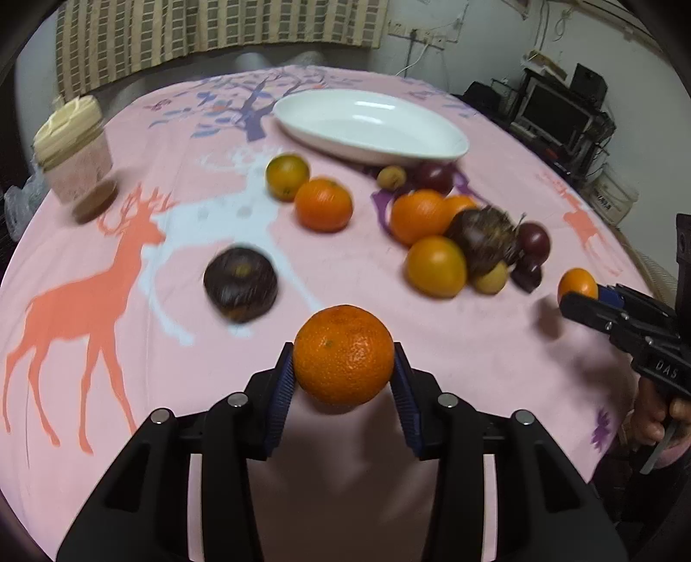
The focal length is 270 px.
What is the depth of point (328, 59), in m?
0.874
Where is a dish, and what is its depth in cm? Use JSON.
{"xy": [372, 126], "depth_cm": 33.1}
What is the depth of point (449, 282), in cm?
15.3
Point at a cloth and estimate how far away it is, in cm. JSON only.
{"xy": [130, 346], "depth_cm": 11.9}
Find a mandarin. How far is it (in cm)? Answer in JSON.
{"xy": [344, 353], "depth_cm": 9.9}
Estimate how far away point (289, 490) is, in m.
0.093
